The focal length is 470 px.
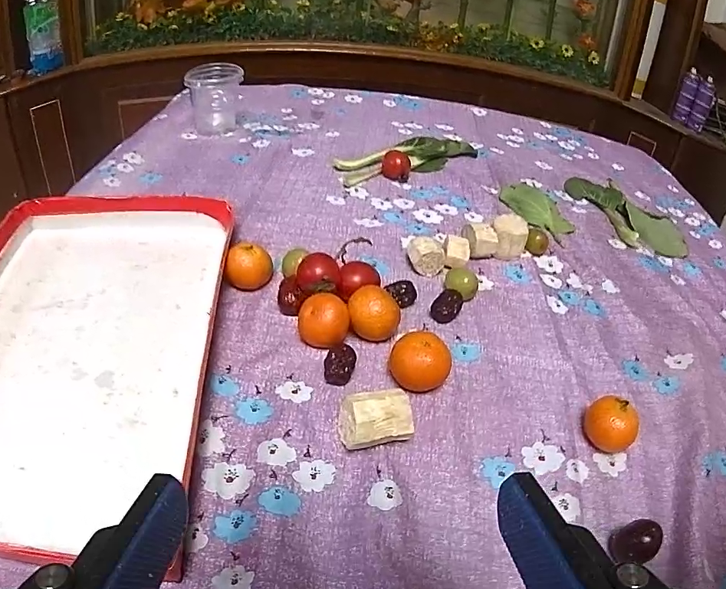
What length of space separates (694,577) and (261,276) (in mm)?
341

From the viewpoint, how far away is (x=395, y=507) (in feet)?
0.71

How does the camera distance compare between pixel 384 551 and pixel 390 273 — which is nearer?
pixel 384 551

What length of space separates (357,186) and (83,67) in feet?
4.09

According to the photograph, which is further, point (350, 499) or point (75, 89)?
point (75, 89)

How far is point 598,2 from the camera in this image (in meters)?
1.25

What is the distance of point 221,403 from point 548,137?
69.0 cm

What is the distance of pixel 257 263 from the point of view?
1.082 feet

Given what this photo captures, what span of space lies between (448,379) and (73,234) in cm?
33.4

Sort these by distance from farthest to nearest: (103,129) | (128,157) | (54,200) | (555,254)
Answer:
(103,129)
(128,157)
(555,254)
(54,200)

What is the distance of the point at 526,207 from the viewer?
47.5cm

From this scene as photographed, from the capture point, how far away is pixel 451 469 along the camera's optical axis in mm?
238

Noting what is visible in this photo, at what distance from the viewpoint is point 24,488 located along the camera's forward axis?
187 millimetres

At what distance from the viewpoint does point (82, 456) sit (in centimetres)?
21.1

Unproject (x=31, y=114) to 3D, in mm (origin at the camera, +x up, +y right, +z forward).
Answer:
(608, -1022, 1142)

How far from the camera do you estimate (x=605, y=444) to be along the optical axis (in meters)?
0.25

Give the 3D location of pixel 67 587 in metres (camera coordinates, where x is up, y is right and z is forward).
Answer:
(-0.049, -0.051, 0.058)

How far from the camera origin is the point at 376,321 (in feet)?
0.97

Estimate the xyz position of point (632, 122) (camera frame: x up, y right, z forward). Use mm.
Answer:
(631, 944, 1397)

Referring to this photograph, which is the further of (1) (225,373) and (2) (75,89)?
(2) (75,89)

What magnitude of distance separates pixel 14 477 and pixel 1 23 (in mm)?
1618

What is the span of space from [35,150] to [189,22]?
0.64 meters

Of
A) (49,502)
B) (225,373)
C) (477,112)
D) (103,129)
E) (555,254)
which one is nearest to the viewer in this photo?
(49,502)
